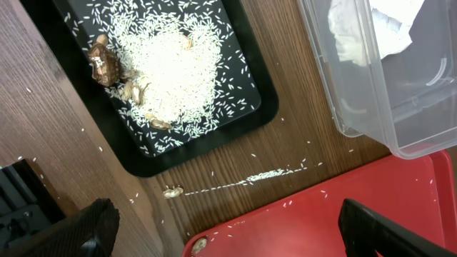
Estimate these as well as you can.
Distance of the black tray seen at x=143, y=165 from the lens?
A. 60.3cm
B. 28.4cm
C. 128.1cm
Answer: B
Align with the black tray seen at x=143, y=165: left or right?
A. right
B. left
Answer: B
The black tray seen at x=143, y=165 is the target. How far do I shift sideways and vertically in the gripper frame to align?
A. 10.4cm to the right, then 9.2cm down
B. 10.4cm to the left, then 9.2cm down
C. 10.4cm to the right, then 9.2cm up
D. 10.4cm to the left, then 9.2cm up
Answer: B
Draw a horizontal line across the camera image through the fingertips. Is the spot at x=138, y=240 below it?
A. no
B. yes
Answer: B
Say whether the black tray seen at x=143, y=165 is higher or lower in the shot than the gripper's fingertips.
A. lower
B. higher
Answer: B
